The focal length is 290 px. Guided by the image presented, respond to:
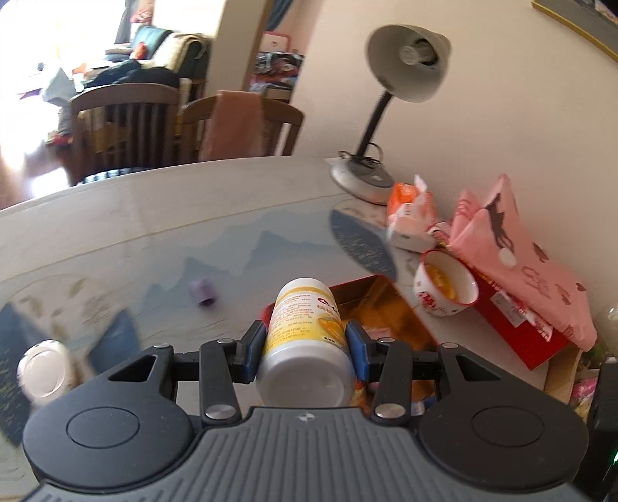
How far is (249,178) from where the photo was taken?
0.55m

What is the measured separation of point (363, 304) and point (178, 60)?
190.3 cm

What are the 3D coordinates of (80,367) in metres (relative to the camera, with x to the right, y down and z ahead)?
(-0.240, 0.117, 0.222)

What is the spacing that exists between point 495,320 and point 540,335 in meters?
0.10

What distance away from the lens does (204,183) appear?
0.50 meters

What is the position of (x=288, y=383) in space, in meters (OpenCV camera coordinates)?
(-0.007, 0.049, 0.105)

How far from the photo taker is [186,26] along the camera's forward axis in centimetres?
169.3

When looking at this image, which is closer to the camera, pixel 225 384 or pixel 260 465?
pixel 260 465

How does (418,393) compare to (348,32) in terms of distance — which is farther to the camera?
(348,32)

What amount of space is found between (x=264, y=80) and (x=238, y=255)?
10.511 feet

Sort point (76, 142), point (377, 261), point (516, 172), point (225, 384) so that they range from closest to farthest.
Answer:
point (225, 384), point (377, 261), point (516, 172), point (76, 142)

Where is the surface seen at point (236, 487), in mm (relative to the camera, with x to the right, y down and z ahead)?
(-12, 41, 38)

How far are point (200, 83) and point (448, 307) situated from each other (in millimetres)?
1956

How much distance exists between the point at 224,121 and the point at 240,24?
1.25m

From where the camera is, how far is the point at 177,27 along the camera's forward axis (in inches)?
72.11

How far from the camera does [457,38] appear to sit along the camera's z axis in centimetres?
52.0

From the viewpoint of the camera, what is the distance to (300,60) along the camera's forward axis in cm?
303.3

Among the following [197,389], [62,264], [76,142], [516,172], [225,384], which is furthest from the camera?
[76,142]

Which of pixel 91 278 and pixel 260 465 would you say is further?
pixel 91 278

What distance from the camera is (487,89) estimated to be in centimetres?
52.4

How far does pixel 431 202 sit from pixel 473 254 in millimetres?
196

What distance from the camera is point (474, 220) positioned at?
375 mm

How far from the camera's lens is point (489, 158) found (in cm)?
58.6
